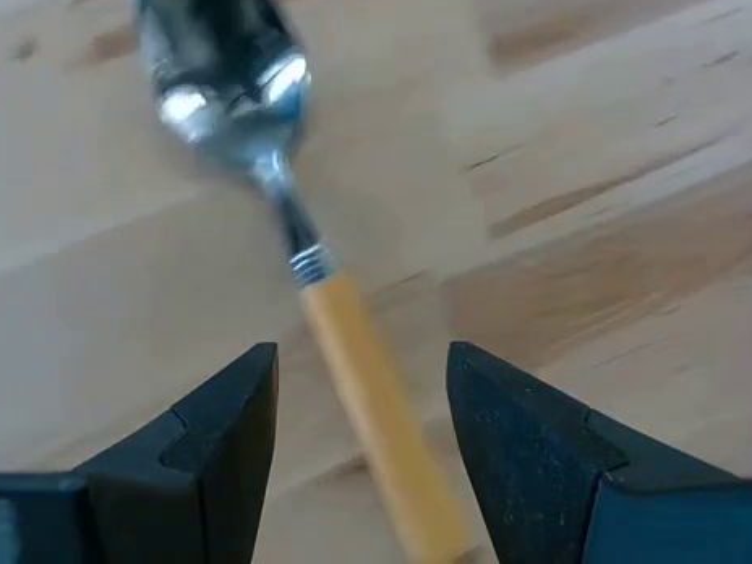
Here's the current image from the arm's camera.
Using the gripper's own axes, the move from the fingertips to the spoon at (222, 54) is 0.036 m to the left, 0.063 m up and 0.050 m forward.
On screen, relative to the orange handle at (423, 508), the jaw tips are higher.
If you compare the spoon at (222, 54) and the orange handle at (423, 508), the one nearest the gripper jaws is the orange handle.
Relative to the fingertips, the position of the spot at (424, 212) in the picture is higher.
